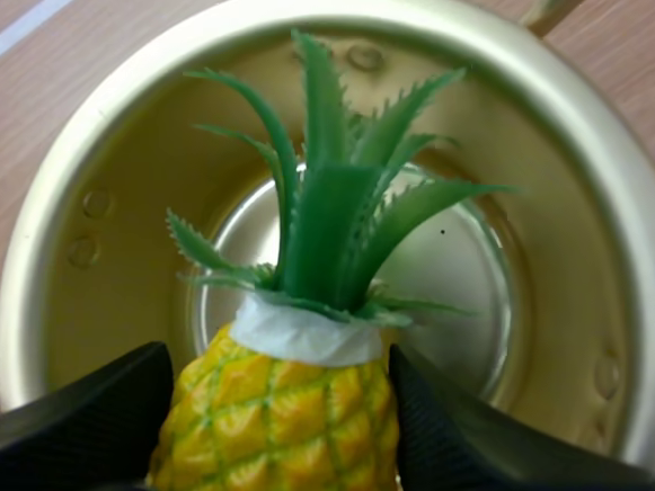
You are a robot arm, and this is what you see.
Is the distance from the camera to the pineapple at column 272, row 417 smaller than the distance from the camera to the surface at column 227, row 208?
yep
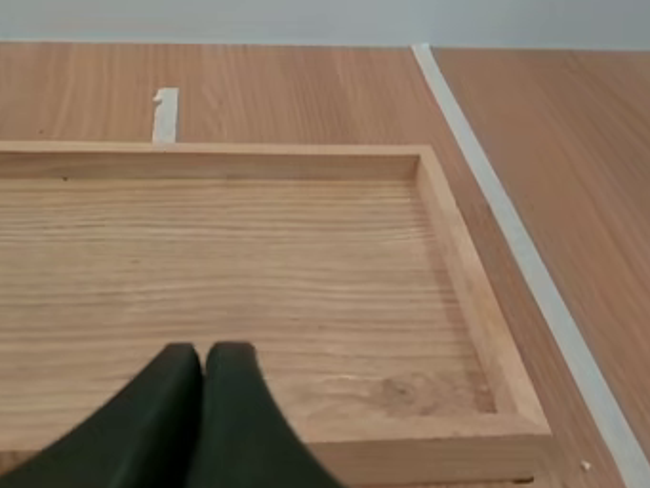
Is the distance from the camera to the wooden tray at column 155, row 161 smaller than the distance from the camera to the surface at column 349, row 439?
nope
